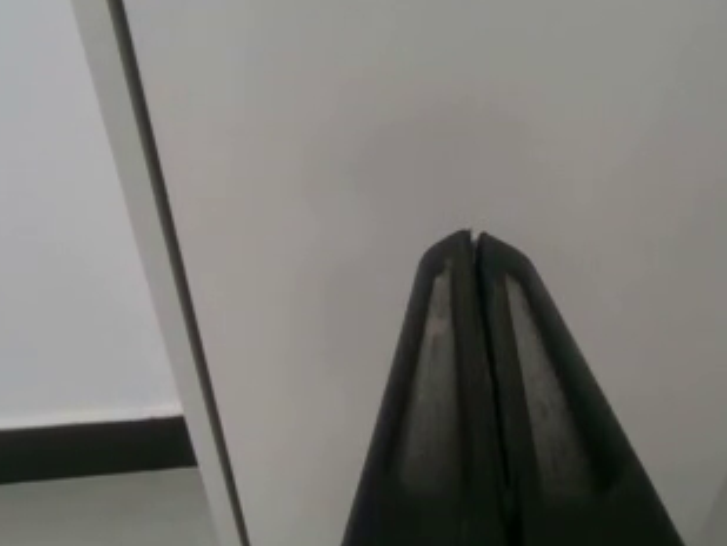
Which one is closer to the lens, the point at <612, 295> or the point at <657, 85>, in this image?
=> The point at <657, 85>.
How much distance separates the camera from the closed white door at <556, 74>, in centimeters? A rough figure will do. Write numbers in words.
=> Nineteen centimetres.
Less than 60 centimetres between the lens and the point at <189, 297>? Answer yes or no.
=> Yes.
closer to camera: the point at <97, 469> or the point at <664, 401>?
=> The point at <664, 401>.
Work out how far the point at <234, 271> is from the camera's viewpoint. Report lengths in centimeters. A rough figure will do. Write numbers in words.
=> Twenty-two centimetres.
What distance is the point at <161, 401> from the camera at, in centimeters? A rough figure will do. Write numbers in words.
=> Sixty-eight centimetres.
